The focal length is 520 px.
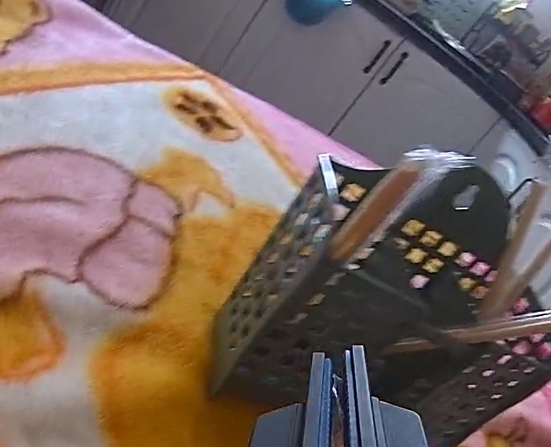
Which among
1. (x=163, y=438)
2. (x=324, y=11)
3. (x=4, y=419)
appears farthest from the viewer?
(x=324, y=11)

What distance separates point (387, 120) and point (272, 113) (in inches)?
40.82

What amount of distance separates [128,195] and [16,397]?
18.0 centimetres

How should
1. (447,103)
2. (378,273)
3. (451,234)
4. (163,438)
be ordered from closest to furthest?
(163,438), (378,273), (451,234), (447,103)

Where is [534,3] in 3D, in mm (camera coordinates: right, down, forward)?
(1038, -925, 1807)

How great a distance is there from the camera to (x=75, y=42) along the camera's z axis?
0.48m

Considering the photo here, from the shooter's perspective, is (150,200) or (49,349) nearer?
(49,349)

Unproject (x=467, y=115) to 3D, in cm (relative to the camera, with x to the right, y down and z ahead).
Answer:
(60.3, -35.1, 155.1)

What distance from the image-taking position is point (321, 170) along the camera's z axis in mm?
254

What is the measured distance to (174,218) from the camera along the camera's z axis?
1.190 feet

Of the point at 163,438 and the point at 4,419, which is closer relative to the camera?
the point at 4,419

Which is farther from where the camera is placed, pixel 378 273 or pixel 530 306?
pixel 530 306

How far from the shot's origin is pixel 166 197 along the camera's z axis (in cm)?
37.4

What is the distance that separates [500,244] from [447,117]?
53.77 inches

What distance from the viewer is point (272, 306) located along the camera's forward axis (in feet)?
0.77

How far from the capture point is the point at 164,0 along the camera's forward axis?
147.7cm

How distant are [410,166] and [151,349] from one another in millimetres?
172

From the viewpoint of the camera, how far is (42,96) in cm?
38.0

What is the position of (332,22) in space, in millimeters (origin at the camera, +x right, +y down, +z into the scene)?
(160, -602, 1462)

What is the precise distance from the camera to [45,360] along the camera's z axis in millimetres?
221

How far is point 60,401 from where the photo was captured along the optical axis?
0.21 metres

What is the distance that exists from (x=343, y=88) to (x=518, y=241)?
133.8cm

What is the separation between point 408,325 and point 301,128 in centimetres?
45.5
